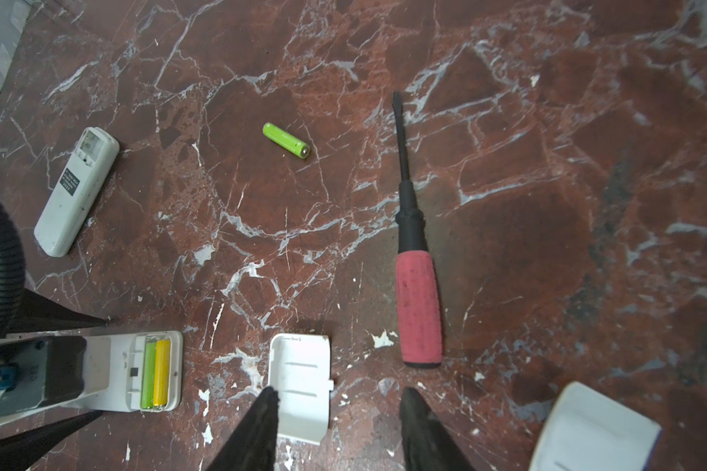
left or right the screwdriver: right
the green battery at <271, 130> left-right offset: left 47 mm
